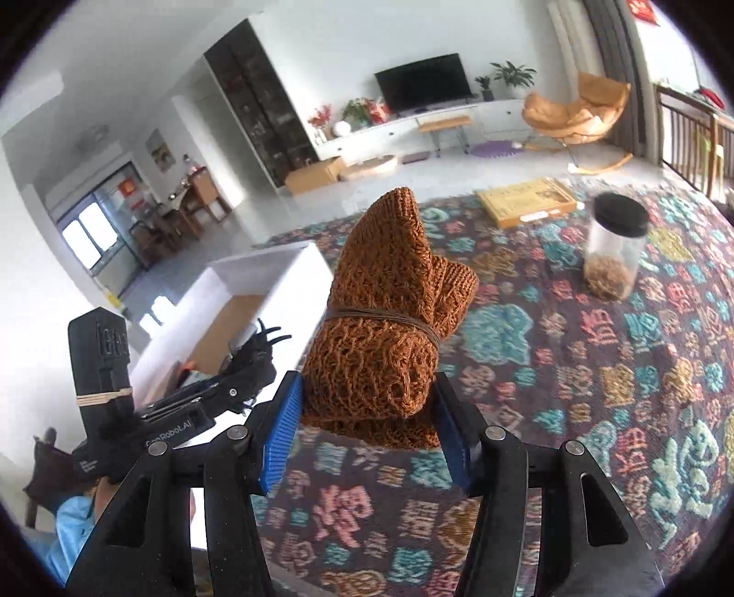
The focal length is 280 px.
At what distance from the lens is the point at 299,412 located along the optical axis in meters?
0.11

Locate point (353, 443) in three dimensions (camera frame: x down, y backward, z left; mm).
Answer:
(155, -289, 11)

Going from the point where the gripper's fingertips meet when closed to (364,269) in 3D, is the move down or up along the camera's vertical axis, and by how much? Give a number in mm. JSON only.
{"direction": "up", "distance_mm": 53}

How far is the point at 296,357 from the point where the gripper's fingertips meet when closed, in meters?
0.30

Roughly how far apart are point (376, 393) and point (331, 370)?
0.02 meters

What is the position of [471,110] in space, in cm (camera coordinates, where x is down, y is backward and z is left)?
(-178.1, -201.9, -99.3)

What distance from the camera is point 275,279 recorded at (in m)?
0.53

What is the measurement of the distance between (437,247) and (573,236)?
0.25 m

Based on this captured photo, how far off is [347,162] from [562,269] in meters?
2.96

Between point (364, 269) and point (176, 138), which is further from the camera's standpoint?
point (176, 138)

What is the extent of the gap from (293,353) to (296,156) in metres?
3.22

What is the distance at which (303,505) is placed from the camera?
0.819 ft

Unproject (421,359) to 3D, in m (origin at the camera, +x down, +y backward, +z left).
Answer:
(0.020, -0.104, -0.022)

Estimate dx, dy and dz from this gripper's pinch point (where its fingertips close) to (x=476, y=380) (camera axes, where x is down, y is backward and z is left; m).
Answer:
(0.048, -0.159, -0.124)

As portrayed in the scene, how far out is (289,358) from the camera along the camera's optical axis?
393 millimetres

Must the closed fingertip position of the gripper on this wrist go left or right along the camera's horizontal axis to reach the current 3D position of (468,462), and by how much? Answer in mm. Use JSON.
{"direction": "right", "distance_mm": 27}

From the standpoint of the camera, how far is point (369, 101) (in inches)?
92.57

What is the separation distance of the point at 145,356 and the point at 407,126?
2.79 metres

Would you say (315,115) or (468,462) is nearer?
(468,462)

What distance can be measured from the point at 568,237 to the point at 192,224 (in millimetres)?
4513

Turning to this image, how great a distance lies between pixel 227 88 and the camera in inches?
94.13

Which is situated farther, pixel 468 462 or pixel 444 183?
pixel 444 183

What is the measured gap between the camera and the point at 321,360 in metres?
0.11

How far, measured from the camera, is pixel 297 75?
2.26 metres

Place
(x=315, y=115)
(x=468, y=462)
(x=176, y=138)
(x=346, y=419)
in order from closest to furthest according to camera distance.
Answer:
(x=468, y=462) → (x=346, y=419) → (x=315, y=115) → (x=176, y=138)

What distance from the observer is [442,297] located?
12.9cm

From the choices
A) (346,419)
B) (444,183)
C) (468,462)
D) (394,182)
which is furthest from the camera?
(394,182)
